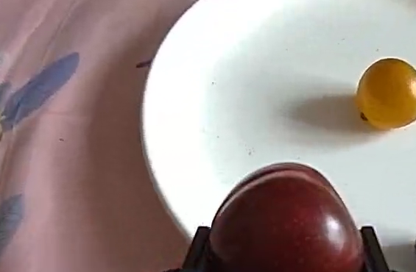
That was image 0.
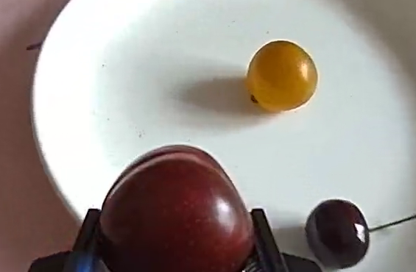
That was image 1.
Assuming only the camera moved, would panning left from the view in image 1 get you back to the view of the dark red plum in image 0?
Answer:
yes
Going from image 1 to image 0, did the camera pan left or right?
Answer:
left
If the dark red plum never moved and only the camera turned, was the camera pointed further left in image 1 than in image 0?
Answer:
no
